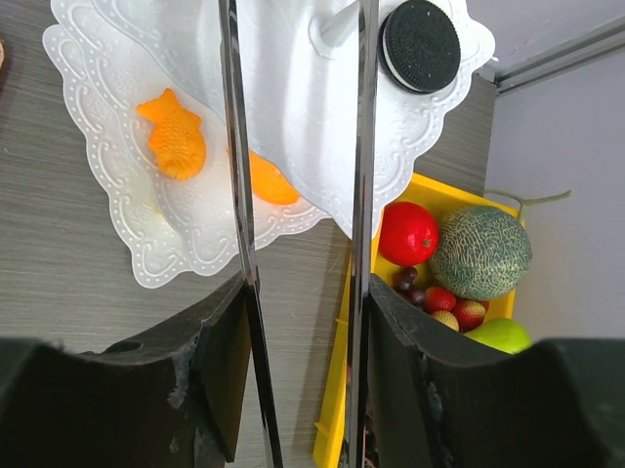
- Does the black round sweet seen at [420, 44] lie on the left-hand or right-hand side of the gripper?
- Right
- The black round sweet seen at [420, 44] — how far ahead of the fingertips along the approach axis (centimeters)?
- Approx. 10.7 centimeters
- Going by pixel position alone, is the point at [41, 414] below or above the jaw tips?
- Below
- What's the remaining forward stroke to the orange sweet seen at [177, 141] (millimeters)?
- Approx. 124 millimeters
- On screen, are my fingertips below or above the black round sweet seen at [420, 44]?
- Below
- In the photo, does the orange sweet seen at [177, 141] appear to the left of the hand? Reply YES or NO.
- YES
